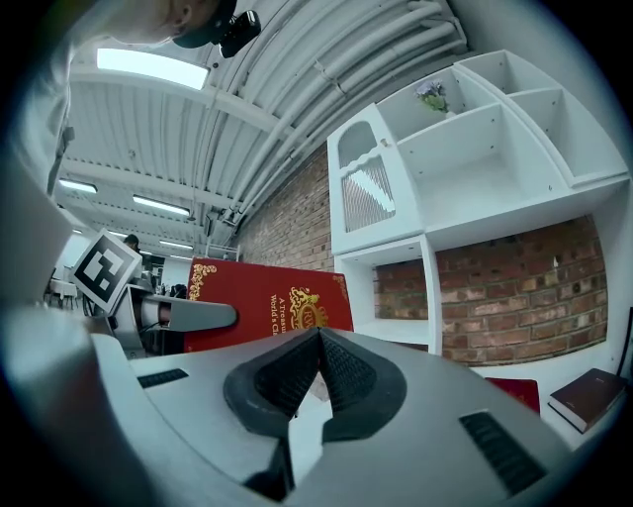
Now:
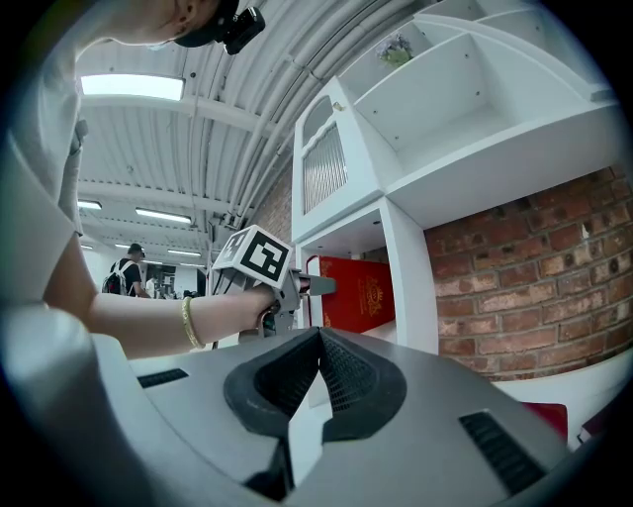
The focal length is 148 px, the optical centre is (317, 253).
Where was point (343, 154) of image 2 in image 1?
[390, 189]
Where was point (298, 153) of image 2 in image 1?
[335, 173]
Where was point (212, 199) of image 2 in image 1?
[213, 193]
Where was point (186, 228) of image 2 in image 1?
[182, 220]
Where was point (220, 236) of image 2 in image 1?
[216, 230]
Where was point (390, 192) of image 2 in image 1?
[428, 231]
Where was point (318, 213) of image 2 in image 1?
[362, 235]
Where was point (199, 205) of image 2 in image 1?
[199, 198]
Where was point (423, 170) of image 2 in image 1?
[453, 222]
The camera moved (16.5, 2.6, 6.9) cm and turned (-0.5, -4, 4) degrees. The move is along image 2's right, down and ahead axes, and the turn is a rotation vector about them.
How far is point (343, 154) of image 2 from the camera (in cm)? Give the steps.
Same point in image 1: (390, 189)
Lens distortion: too large to triangulate
Depth ≈ 30.4 cm
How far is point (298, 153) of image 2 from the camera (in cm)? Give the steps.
Same point in image 1: (335, 173)
Lens distortion: too large to triangulate
Depth ≈ 50.5 cm
